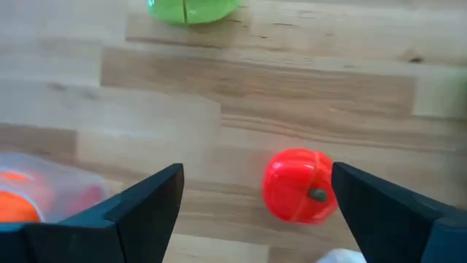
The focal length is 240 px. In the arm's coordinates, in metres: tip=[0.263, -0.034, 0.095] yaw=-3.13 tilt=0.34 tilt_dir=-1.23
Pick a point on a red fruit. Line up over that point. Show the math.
Red fruit: at (300, 185)
Going straight down, the gripper lands at: (261, 148)
Offset right in the picture ≈ 0.027 m
Offset up in the picture ≈ -0.017 m
Picture right, in the arm's axes = (cos(yaw), sin(yaw)) = (cos(-3.13), sin(-3.13)) = (-1.000, -0.012)
Picture up, in the arm's axes = (-sin(yaw), cos(yaw)) = (0.012, -1.000)
Move = offset right * picture right + offset up * picture up = 0.027 * (-1.000, -0.012) + (-0.017) * (0.012, -1.000) = (-0.027, 0.017) m
Goal = tip + move = (0.263, -0.034) + (-0.027, 0.017) = (0.236, -0.017) m
Length of the move = sqrt((-0.027)^2 + 0.017^2) = 0.032 m
Already lined up (within 0.02 m)? 0.032 >= 0.02, so no
